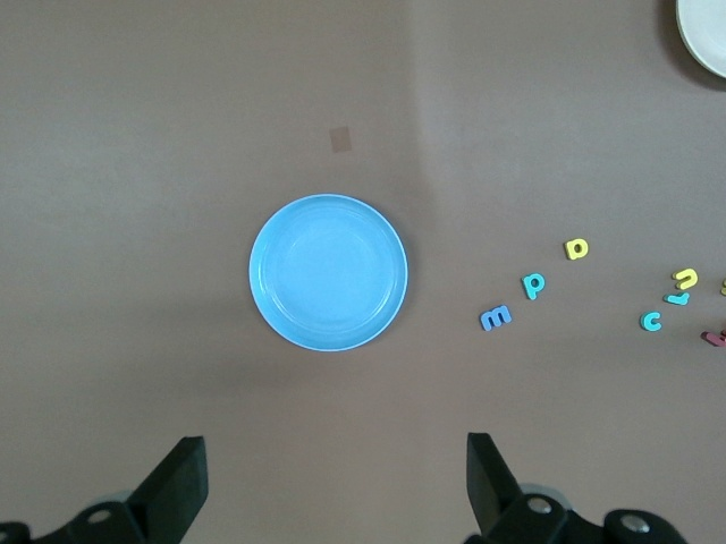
Find the distance between the surface at column 520, row 74 and the camera. Measure in centimeters. 52.9
Distance between the surface at column 701, row 418 and the blue plate at column 328, row 272 please
Measure in centimeters. 53.6
What's the range from the camera to the blue plate at column 328, row 272, in centimeters? 56.3
